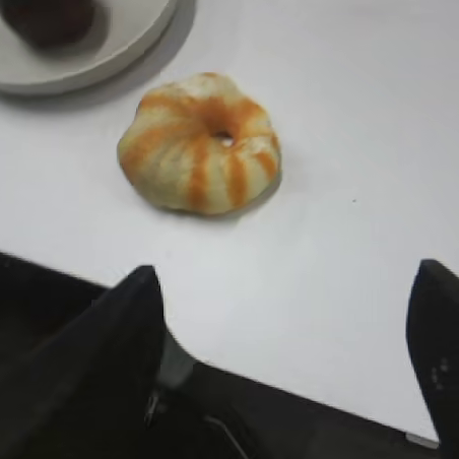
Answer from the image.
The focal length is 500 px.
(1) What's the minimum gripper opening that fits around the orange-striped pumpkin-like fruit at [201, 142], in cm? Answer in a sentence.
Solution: To grasp the orange-striped pumpkin-like fruit at [201, 142], the gripper must open about 10.5cm.
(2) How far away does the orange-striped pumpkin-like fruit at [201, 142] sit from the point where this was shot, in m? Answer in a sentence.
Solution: Measured from the camera, the orange-striped pumpkin-like fruit at [201, 142] is 0.320m away.
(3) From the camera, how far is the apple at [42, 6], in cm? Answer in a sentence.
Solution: From where the picture was taken, the apple at [42, 6] is about 35.6cm away.
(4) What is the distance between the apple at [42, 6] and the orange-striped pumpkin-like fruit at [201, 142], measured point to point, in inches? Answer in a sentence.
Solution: The apple at [42, 6] and the orange-striped pumpkin-like fruit at [201, 142] are 6.3in apart.
